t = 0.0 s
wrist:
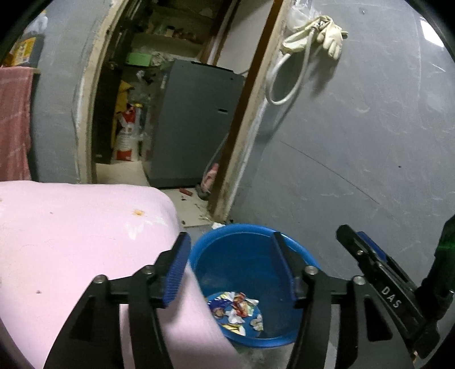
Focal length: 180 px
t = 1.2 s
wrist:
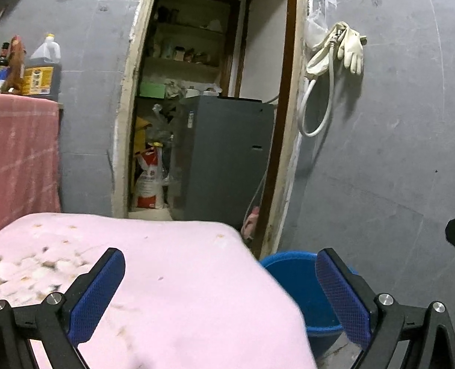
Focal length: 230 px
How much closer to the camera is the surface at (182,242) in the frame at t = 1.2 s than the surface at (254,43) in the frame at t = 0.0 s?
542 millimeters.

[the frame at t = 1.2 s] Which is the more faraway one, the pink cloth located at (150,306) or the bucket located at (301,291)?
The bucket.

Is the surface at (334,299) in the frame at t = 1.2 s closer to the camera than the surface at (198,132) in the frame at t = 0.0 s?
Yep.

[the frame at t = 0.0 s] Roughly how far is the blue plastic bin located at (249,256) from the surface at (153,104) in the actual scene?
1116 millimeters.

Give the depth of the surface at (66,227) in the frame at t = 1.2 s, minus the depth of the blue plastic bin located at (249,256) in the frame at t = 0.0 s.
-95 millimeters.

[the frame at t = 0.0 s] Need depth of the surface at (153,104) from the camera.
1008 millimeters.

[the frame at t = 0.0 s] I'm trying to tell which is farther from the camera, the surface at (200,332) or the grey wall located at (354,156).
The grey wall located at (354,156).

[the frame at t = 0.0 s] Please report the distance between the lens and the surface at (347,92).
465 millimeters.

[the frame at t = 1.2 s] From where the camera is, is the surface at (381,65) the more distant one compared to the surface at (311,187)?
Nope.

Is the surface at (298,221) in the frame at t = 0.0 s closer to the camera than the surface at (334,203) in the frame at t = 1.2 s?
Yep.

